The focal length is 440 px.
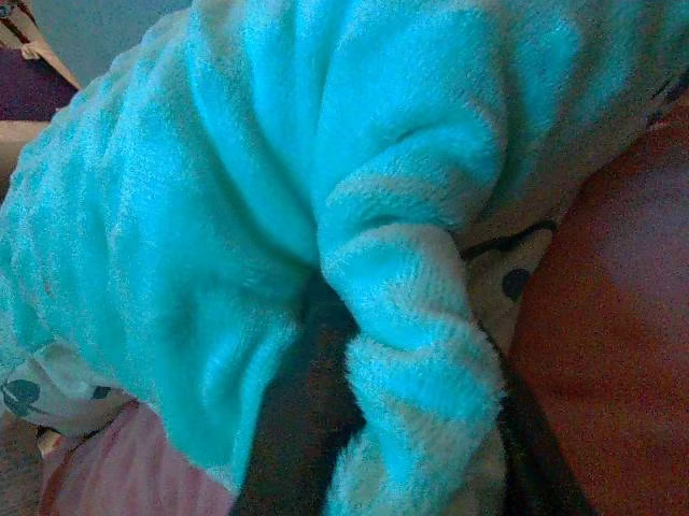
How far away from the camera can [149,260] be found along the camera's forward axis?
0.288 ft

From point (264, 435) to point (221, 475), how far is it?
0.039m

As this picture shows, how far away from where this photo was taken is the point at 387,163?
68mm

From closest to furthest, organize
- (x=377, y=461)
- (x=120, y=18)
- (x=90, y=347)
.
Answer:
(x=377, y=461) < (x=90, y=347) < (x=120, y=18)

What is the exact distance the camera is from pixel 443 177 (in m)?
0.066

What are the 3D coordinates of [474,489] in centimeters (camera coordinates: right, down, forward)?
(1.7, 3.1, 5.8)

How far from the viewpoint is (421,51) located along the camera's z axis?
6.8 centimetres

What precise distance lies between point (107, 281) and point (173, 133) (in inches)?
1.64

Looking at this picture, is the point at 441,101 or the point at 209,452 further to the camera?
the point at 209,452

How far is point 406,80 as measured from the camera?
0.069 m

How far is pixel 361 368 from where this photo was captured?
6.0 centimetres

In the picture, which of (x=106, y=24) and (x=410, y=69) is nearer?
(x=410, y=69)

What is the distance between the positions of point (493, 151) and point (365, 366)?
39mm

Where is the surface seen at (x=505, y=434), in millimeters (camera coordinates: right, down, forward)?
(23, 26, 63)

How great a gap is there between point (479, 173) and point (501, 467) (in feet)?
0.143

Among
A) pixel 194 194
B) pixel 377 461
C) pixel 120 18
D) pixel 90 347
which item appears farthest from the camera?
pixel 120 18

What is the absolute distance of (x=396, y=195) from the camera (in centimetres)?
6.5

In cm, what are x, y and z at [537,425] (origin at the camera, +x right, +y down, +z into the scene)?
(2.9, 2.5, 6.6)

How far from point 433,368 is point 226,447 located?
2.22 inches

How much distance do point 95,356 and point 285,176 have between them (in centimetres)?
7.6

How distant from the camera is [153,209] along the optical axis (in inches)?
3.35

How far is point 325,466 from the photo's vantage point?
2.26 inches

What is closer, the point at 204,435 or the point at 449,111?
the point at 449,111
